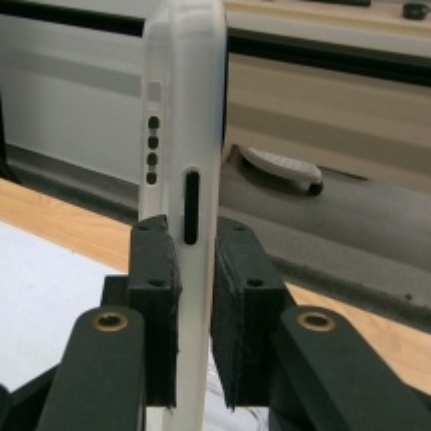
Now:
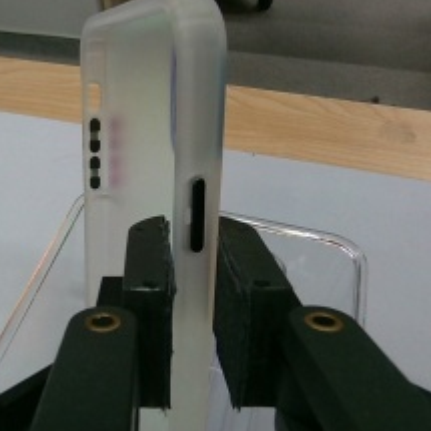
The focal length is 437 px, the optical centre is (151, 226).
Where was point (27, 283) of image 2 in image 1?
hidden
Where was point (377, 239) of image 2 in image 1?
hidden
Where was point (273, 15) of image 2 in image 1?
[321, 201]
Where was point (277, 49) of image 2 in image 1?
[321, 231]
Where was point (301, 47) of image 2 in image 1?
[343, 234]
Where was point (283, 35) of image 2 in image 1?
[328, 220]
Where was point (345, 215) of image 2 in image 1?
hidden
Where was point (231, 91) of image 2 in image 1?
hidden
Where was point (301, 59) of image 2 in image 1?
[342, 245]
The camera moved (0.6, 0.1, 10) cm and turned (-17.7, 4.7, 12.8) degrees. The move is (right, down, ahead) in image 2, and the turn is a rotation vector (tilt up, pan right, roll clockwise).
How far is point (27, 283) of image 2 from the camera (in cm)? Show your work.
In image 1: hidden, so can't triangulate
Depth by eye ≈ 22.2 cm
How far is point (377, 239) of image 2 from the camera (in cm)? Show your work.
In image 1: hidden, so can't triangulate
Depth by eye ≈ 22.6 cm
